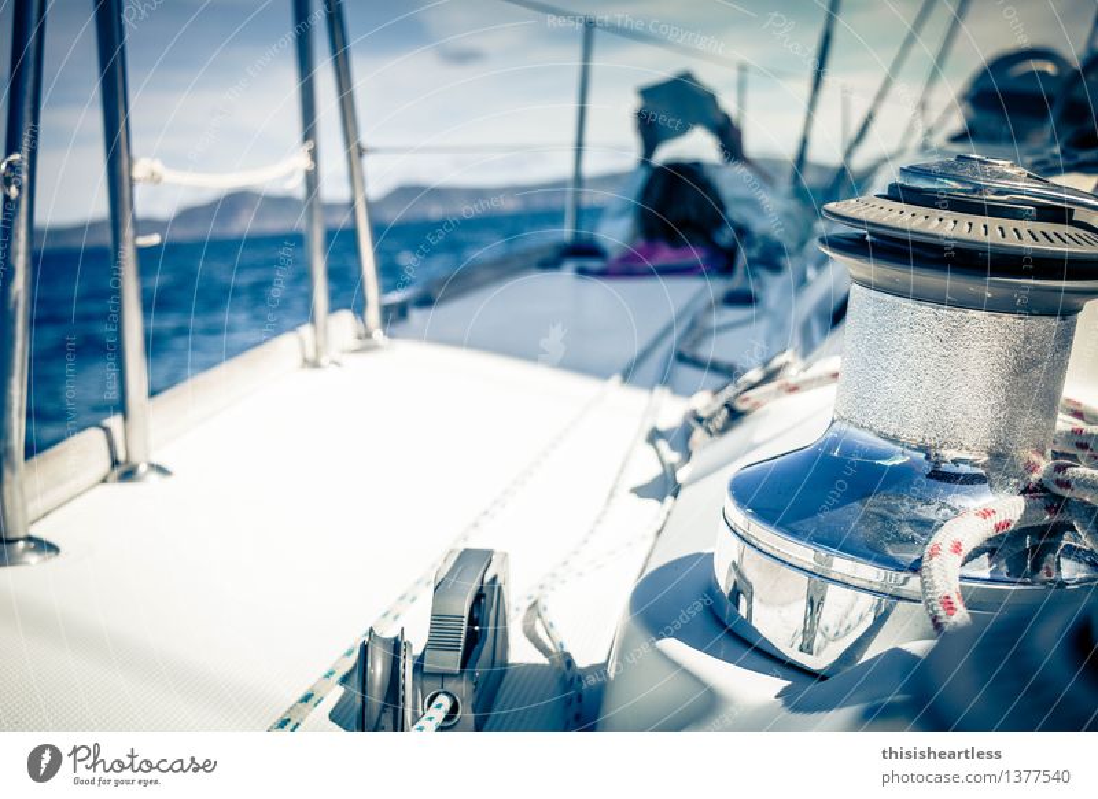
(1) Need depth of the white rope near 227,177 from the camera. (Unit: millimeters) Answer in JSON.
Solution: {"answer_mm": 2704}
